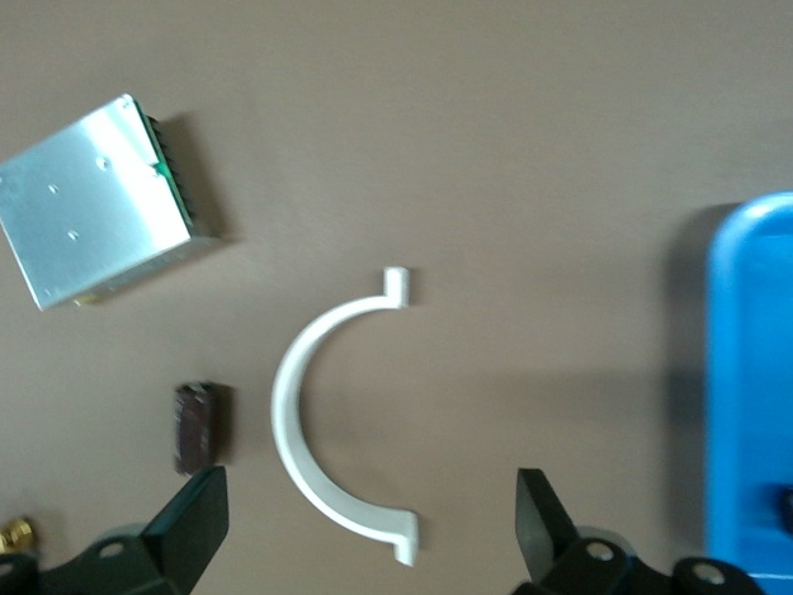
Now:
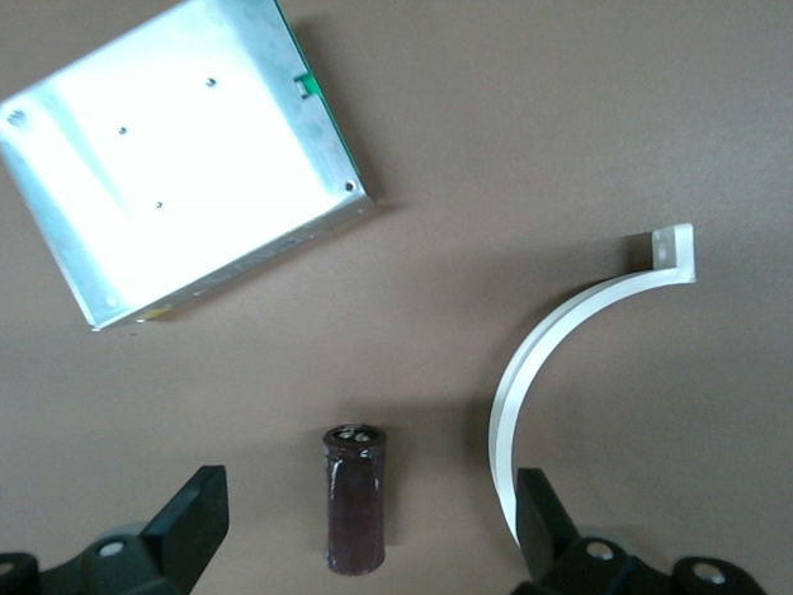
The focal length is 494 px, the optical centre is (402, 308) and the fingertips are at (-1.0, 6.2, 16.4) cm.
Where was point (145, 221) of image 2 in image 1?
[67, 245]
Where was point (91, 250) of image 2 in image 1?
[38, 260]
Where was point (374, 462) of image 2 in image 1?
[204, 406]
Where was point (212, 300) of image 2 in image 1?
[123, 293]
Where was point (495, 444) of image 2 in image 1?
[272, 401]
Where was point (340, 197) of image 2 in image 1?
[177, 238]
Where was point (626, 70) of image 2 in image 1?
[377, 155]
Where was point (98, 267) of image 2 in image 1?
[41, 270]
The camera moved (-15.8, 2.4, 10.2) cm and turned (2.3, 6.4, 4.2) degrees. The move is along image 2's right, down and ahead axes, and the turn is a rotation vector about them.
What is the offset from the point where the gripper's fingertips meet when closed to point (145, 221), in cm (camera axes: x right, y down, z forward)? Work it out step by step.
Match in image 1: (67, 245)
Lens distortion: small
Without the rotation = (67, 245) rotated by (-2.3, -6.4, -4.2) degrees = (-23, 289)
Parallax in x = -23 - 145 = -168 px
Pixels from centre = -23 - 402 = -425 px
Depth = (focal length · move right - pixels from centre · move ahead) / parallax = (494 · (-15.8) - (-425) · 10.2) / (-168) = (-7805.2 - (-4335)) / (-168) = -3470.2 / (-168) = 20.7 cm
Right of the camera = (x - centre x) · depth / focal length = (145 - 402) · 20.7 / 494 = -10.8 cm
Down from the camera = (y - centre y) · depth / focal length = (221 - 308) · 20.7 / 494 = -3.6 cm
Offset = (right, down, depth) - fingertips = (-10.8, -3.6, 20.7) - (-1.0, 6.2, 16.4) = (-9.8, -9.8, 4.3) cm
Between the fingers? no
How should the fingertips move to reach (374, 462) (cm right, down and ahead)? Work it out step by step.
Match in image 1: (204, 406)
Lens distortion: small
Without the rotation = (204, 406) rotated by (-2.3, -6.4, -4.2) degrees = (144, 450)
Parallax in x = 144 - 374 = -230 px
Pixels from centre = 144 - 402 = -258 px
Depth = (focal length · move right - pixels from centre · move ahead) / parallax = (494 · (-15.8) - (-258) · 10.2) / (-230) = (-7805.2 - (-2631.6)) / (-230) = -5173.6 / (-230) = 22.5 cm
Right of the camera = (x - centre x) · depth / focal length = (374 - 402) · 22.5 / 494 = -1.3 cm
Down from the camera = (y - centre y) · depth / focal length = (462 - 308) · 22.5 / 494 = 7.0 cm
Offset = (right, down, depth) - fingertips = (-1.3, 7.0, 22.5) - (-1.0, 6.2, 16.4) = (-0.3, 0.8, 6.1) cm
Between the fingers? no
